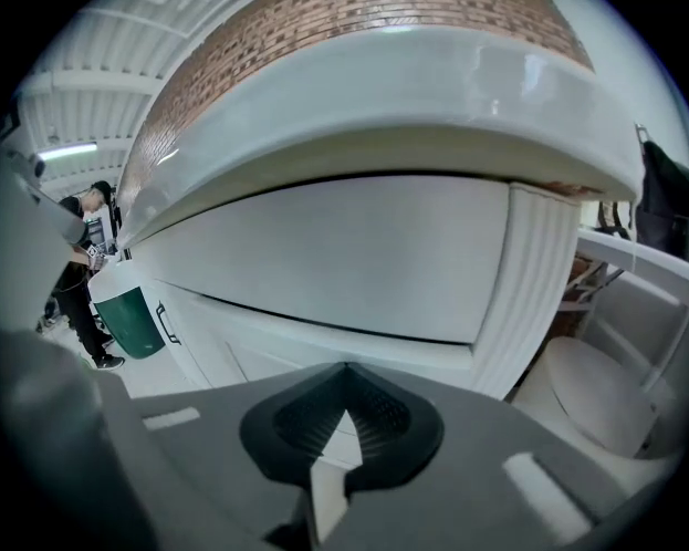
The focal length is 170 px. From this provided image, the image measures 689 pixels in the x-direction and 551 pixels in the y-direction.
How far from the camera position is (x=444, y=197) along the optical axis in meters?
0.070

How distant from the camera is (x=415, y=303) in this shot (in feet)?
0.266

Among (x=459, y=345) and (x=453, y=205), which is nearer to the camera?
(x=453, y=205)

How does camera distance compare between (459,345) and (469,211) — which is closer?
(469,211)

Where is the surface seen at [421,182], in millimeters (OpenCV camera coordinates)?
(38, -46, 72)

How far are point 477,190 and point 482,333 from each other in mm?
77

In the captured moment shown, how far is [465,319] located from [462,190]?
6.5 centimetres

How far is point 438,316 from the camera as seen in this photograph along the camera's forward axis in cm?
8.6

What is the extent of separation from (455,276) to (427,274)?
26 millimetres

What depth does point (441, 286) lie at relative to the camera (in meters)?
0.079

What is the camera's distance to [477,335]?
0.262 ft

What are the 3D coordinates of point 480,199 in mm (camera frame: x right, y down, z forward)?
(66, -37, 64)

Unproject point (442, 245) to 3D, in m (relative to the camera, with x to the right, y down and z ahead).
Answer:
(0.053, -0.017, 0.081)

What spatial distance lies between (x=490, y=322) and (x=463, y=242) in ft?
0.152

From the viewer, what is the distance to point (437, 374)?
0.098 metres

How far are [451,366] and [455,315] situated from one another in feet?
0.163

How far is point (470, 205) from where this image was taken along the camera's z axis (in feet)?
0.219

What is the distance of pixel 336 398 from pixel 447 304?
9.0 centimetres

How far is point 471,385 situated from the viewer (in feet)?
0.310

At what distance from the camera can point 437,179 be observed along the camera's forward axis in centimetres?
6.9
